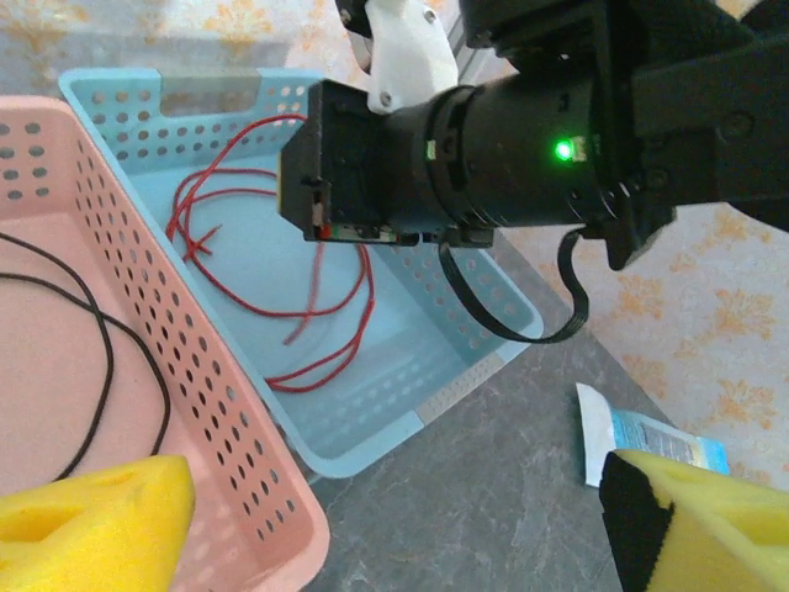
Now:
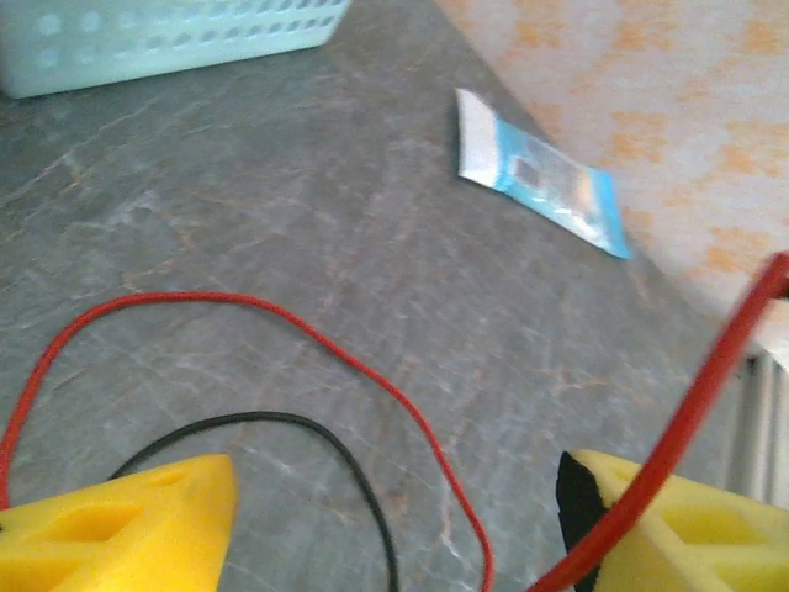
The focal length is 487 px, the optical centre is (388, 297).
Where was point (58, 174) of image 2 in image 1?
hidden
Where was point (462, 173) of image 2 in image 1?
[587, 479]
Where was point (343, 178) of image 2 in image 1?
[492, 510]
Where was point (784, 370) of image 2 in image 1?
out of view
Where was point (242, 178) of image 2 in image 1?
[420, 531]
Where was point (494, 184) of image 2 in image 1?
hidden
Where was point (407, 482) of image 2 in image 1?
out of view
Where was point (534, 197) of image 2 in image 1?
hidden
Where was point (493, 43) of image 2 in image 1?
[599, 304]
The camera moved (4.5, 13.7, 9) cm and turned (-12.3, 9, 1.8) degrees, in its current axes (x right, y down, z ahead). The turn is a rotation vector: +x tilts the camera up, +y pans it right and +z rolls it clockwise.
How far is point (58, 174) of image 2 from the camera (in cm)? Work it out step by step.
In image 1: hidden, so can't triangulate
Estimated depth ~ 19.0 cm
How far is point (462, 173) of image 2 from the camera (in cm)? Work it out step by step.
In image 1: (587, 479)
Lens distortion: small
Corrected for the turn = (587, 479) rotated by (12.3, -9, -1.8) degrees = (498, 357)
Disparity in y = 357 - 173 = 184 px
Pixels from centre = 357 - 297 = 60 px
Depth = (focal length * move down - pixels from centre * move ahead) / disparity = (487 * 13.7 - 60 * 9) / 184 = (6671.9 - 540) / 184 = 6131.9 / 184 = 33.3 cm
